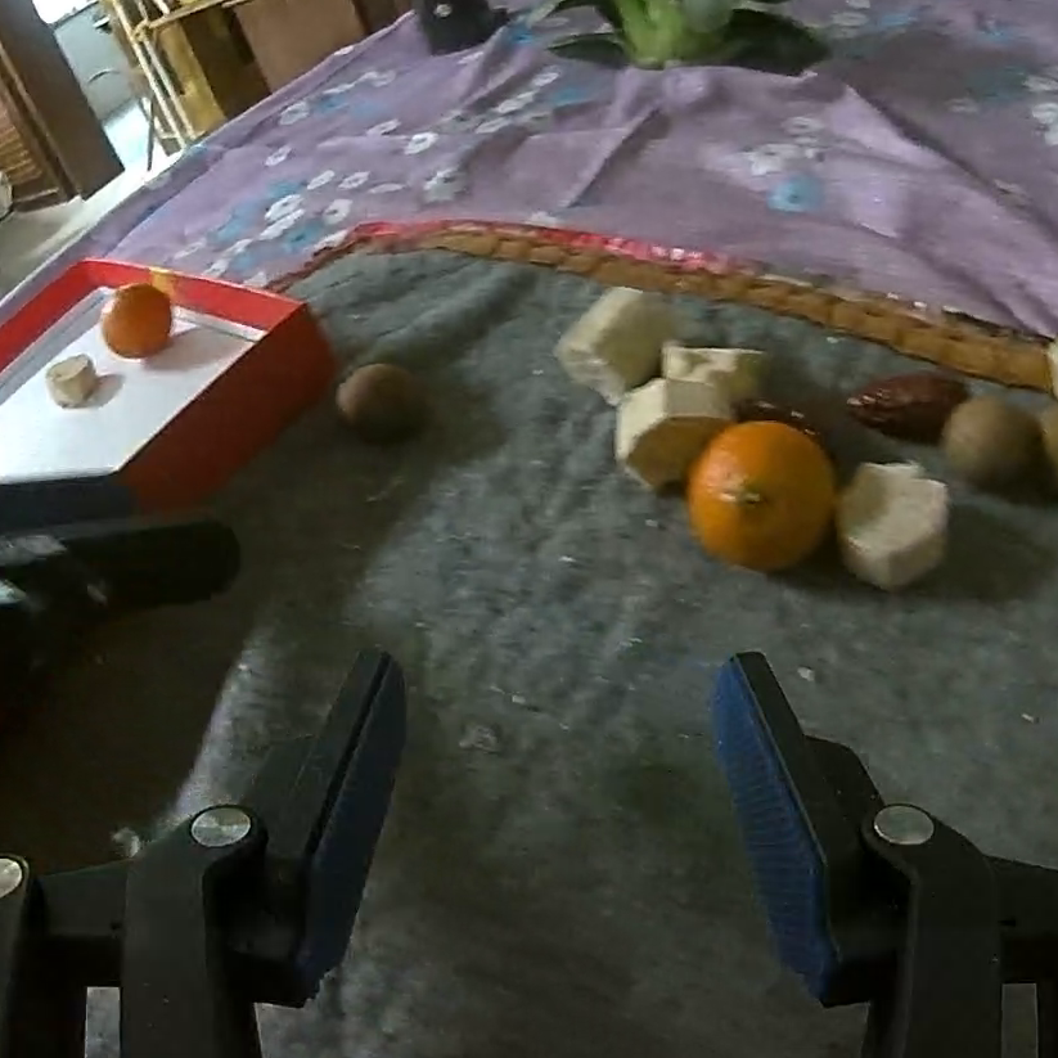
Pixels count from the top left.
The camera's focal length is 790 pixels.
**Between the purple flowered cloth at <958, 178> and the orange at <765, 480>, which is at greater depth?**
The purple flowered cloth

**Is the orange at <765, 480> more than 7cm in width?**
No

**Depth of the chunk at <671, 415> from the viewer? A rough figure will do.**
~19cm

